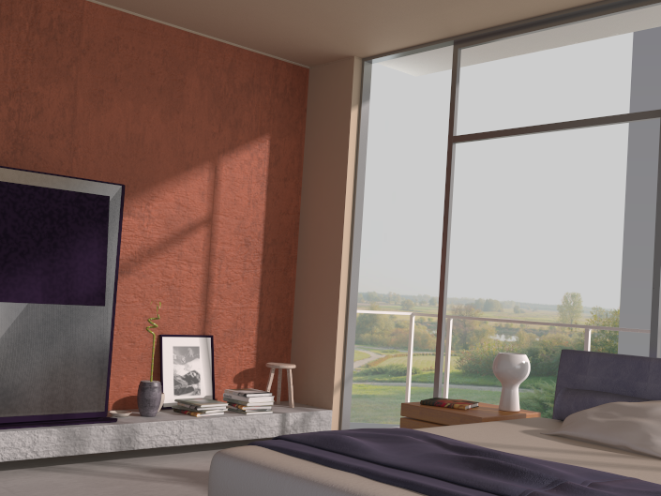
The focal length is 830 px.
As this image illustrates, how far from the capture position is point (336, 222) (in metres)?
6.84

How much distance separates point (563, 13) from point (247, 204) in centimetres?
289

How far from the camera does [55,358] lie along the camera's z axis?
210 inches

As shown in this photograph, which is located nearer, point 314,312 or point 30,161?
point 30,161

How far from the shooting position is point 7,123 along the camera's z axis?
5.62 m

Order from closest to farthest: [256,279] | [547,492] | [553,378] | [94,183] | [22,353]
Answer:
[547,492] → [22,353] → [94,183] → [256,279] → [553,378]

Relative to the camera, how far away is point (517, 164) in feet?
78.7

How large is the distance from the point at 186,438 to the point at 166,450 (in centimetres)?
36

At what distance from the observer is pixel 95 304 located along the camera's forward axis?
5527 millimetres

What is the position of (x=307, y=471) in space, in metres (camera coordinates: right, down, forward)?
(-0.08, 0.78, 2.90)

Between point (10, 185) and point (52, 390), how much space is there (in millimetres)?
1294

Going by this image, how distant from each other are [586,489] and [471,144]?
21965 millimetres

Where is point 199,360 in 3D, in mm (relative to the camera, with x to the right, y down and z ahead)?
(-1011, 872, 6497)

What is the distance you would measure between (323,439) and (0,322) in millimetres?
2679

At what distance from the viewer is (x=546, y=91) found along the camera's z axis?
79.1 feet

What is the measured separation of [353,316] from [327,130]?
1.57m

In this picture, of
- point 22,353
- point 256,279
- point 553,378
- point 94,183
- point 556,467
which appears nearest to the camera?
point 556,467

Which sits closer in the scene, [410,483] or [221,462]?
[410,483]

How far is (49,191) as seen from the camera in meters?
5.39

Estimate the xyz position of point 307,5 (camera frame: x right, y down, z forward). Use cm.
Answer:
(-15, -166, 574)

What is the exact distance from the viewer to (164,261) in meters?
6.36

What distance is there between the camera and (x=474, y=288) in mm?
23750

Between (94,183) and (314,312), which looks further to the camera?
(314,312)
